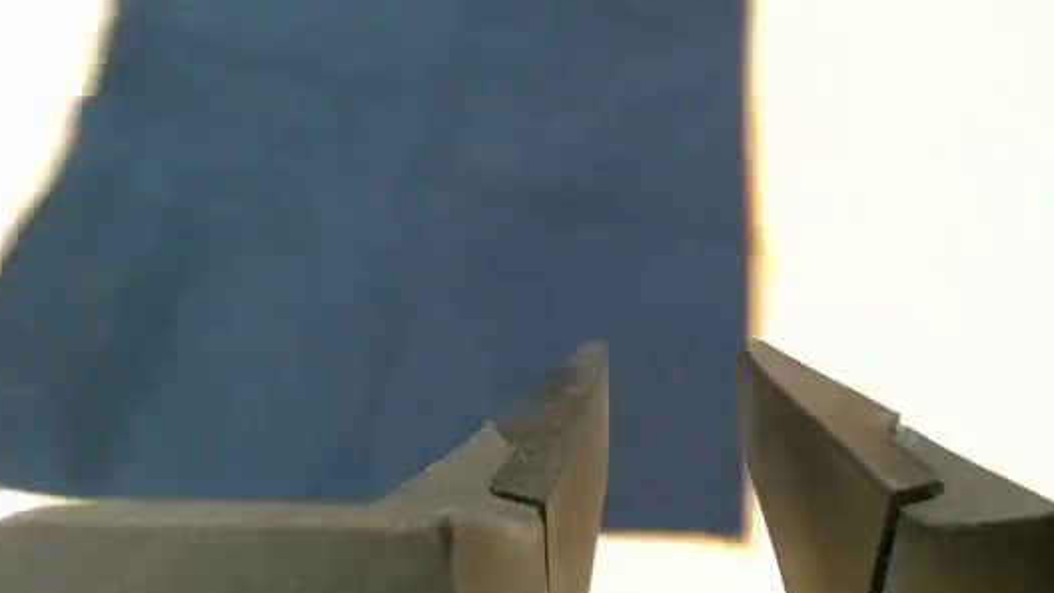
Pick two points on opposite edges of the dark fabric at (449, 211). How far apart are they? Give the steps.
True span ≈ 22.3 cm
Opposite edges: (55, 187), (744, 230)
Span in the image = √((744 - 55)² + (230 - 187)²) = 690 px
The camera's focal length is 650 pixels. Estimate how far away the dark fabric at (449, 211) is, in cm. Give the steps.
Distance from the camera = focal length · true span / span in the image = 650 · 22.3 / 690 = 21.0 cm
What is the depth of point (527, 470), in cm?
6.4
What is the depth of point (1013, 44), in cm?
31.1
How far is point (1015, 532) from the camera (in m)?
0.044
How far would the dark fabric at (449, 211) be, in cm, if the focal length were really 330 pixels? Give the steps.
Distance from the camera = focal length · true span / span in the image = 330 · 22.3 / 690 = 10.7 cm
